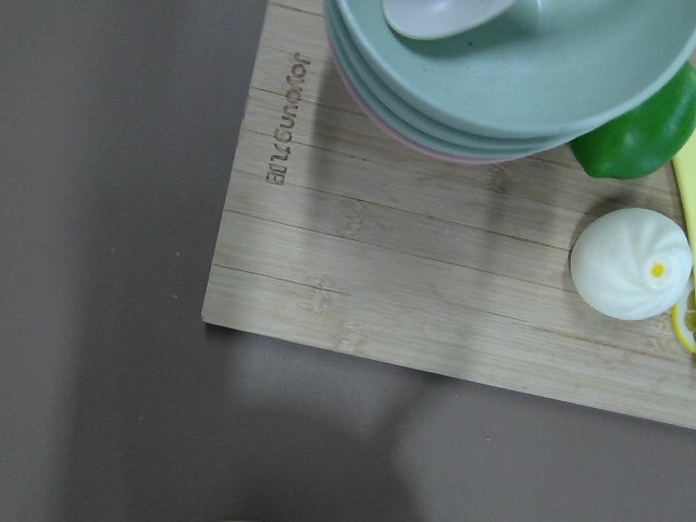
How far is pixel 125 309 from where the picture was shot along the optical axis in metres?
0.297

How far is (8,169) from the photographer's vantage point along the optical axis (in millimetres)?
287

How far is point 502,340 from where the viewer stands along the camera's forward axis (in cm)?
28.9

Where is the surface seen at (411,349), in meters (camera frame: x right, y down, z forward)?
(0.036, 0.052, 0.288)

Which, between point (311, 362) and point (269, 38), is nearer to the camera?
point (269, 38)

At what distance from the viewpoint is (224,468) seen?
309mm

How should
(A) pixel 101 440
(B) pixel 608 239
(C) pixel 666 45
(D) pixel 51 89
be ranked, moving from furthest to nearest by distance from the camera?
(A) pixel 101 440 → (D) pixel 51 89 → (B) pixel 608 239 → (C) pixel 666 45

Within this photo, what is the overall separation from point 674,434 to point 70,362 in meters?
0.374

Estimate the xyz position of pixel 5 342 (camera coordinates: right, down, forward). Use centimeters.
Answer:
(-20.3, 4.9, 29.7)

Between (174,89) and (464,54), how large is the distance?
164 millimetres

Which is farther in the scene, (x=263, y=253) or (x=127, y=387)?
(x=127, y=387)

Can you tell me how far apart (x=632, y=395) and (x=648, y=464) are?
5.8 cm

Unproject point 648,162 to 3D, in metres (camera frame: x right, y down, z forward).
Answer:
(0.144, -0.047, 0.241)

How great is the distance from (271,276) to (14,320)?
0.514 feet

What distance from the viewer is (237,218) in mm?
277

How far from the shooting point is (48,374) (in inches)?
11.79

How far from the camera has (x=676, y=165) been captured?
27.7 cm

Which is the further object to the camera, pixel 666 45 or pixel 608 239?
pixel 608 239

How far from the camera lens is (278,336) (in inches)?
11.20

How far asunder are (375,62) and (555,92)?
0.082m

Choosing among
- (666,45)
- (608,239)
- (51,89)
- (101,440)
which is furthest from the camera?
(101,440)

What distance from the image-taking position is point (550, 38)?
0.701ft

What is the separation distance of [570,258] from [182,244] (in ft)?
0.732
